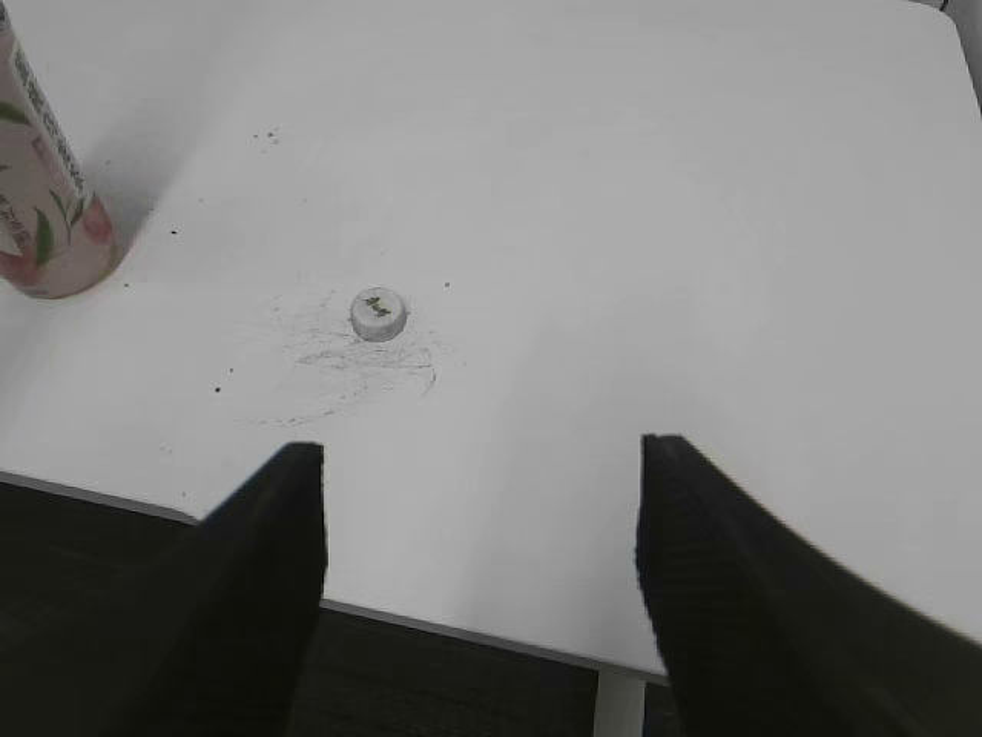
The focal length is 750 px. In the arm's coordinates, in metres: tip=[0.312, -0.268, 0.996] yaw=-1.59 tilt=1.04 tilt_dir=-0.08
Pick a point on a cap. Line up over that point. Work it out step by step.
Cap: pixel (378, 312)
Where the gripper would land: (425, 726)
Error right in the image ≈ -0.033 m
Error up in the image ≈ 0.202 m
Image right, in the arm's axes = (cos(yaw), sin(yaw)) = (cos(-1.59), sin(-1.59)) = (-0.019, -1.000)
Image up, in the arm's axes = (-sin(yaw), cos(yaw)) = (1.000, -0.019)
Move = error right × image right + error up × image up = -0.033 × (-0.019, -1.000) + 0.202 × (1.000, -0.019) = (0.203, 0.029) m
Target = tip + move = (0.312, -0.268) + (0.203, 0.029) = (0.515, -0.239) m
Distance to move = √(0.203² + 0.029²) = 0.205 m
Lined up before the move (within 0.02 m)? 0.205 ≥ 0.02, so no
